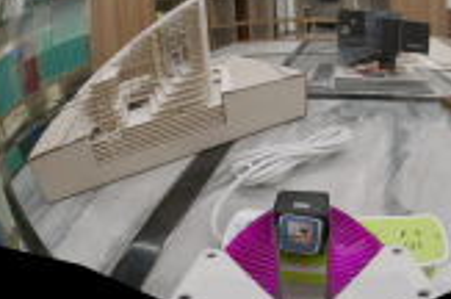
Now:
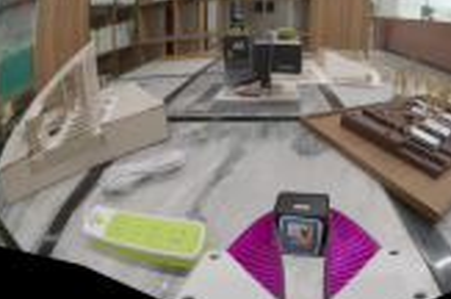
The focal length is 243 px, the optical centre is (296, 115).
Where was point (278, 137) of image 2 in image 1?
[430, 117]
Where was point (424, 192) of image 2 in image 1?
out of view
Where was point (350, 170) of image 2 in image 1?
out of view
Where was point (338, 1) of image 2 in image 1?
out of view
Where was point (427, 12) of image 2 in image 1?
out of view
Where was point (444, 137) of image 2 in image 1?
out of view
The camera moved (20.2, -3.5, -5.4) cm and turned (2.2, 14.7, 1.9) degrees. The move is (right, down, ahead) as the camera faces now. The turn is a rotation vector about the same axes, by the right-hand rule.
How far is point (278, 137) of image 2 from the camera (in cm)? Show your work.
Same point in image 1: (430, 117)
Lens distortion: too large to triangulate
Depth: about 56.7 cm
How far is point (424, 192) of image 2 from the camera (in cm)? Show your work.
Same point in image 1: out of view, so can't triangulate
Depth: about 37.0 cm
